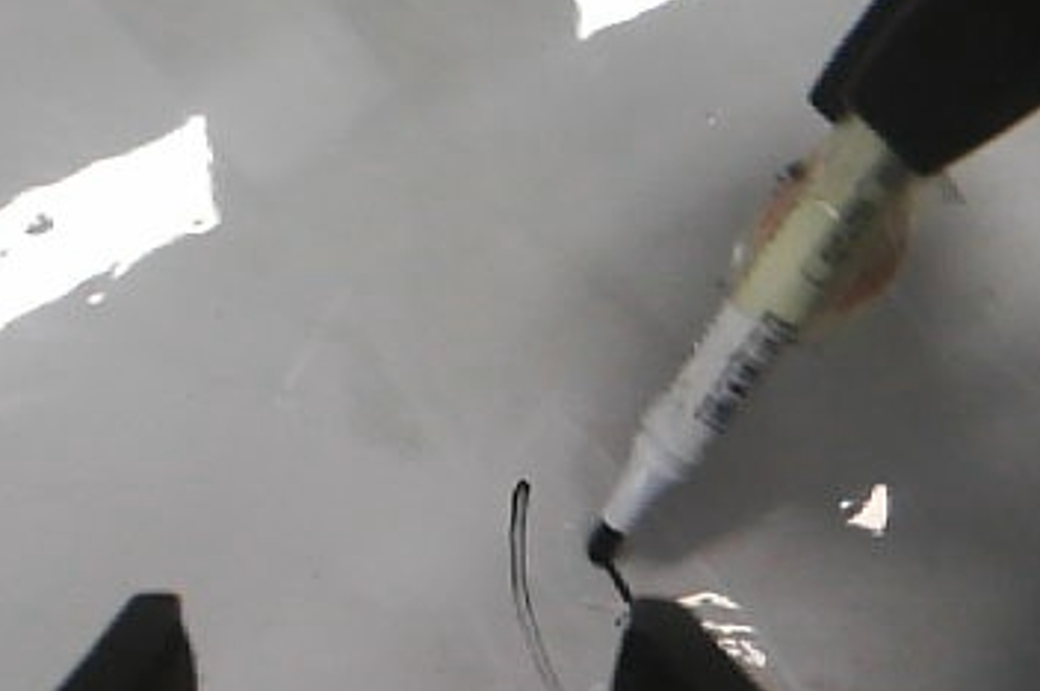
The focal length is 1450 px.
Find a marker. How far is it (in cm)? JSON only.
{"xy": [855, 181], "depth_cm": 25.6}
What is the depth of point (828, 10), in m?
0.402
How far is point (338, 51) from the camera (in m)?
0.326
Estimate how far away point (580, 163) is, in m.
0.335
